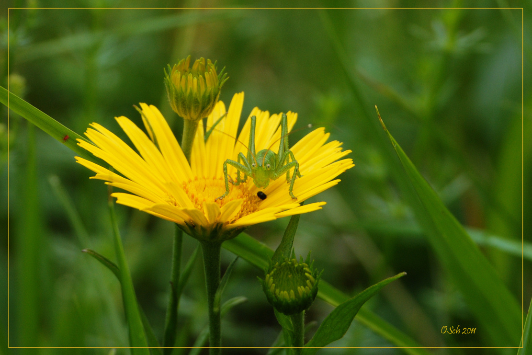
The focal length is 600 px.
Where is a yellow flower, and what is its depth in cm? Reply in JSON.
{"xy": [206, 173], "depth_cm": 10.7}
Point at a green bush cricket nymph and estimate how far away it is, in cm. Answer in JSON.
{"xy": [264, 163], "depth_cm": 9.9}
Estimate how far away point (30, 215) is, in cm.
12.1
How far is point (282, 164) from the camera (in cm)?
10.1
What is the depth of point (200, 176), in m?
0.11
